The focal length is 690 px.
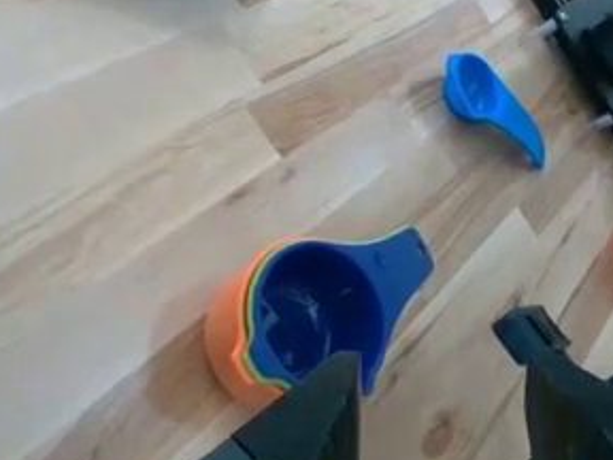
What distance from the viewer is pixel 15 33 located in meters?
0.36

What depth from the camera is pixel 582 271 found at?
571mm

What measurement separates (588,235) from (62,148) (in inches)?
17.48

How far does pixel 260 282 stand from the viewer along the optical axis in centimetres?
32.5

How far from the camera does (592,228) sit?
603mm

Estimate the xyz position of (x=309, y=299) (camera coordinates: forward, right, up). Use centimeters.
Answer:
(37.2, 0.2, -3.7)

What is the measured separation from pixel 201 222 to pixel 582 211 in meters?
0.37

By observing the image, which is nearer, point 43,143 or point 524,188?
point 43,143

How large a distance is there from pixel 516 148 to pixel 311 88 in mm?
207

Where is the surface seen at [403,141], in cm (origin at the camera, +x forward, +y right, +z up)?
(49.6, 7.0, 6.3)

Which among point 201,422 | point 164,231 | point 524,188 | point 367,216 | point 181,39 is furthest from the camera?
point 524,188

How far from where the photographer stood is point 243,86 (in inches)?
17.00

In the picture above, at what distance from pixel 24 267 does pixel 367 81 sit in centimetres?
26.8

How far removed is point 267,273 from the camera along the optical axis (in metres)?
0.33

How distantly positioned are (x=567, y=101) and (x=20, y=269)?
0.51 meters

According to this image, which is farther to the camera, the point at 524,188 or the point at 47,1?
the point at 524,188

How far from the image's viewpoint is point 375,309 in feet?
1.16

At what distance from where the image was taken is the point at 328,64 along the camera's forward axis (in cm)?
47.9

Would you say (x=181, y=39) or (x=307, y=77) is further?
(x=307, y=77)

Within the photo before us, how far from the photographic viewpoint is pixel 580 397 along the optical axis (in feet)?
0.27

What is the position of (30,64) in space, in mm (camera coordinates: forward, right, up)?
(362, -134, 81)

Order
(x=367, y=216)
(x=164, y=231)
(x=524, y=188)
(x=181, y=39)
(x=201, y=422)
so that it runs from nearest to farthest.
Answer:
1. (x=201, y=422)
2. (x=164, y=231)
3. (x=181, y=39)
4. (x=367, y=216)
5. (x=524, y=188)

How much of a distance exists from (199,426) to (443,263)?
214 millimetres
